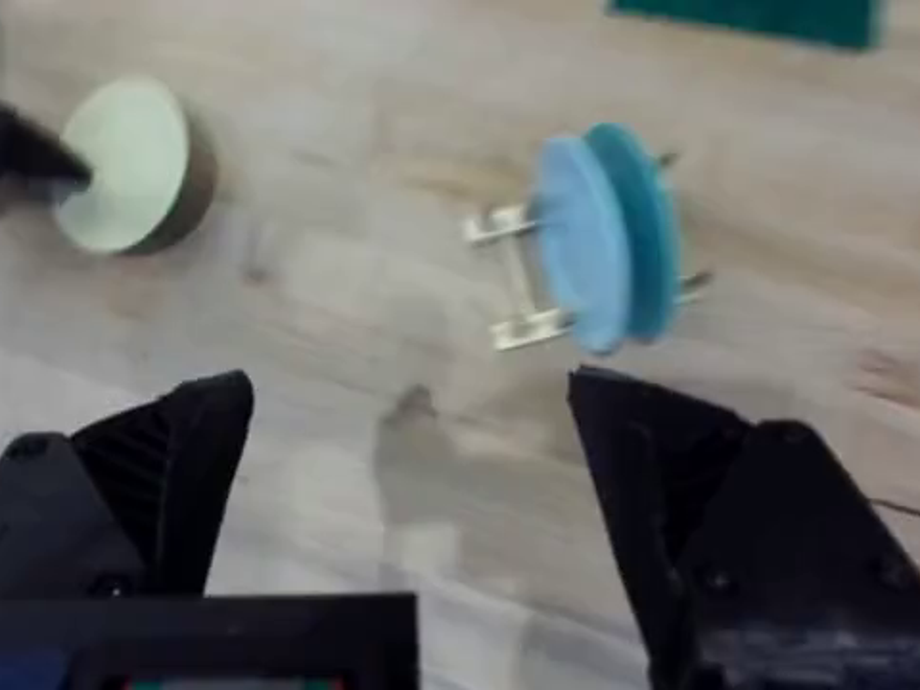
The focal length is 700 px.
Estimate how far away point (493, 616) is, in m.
0.412
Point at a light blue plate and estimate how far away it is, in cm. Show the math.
Pixel: (581, 236)
Edges: (565, 136), (601, 352)
Size in pixels = sqrt((601 - 565)^2 + (352 - 136)^2) = 219 px
True size: about 11.0 cm
Depth = focal length * true size / size in pixels = 700 * 11.0 / 219 = 35.2 cm
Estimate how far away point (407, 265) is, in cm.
44.1
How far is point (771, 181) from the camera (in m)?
0.425
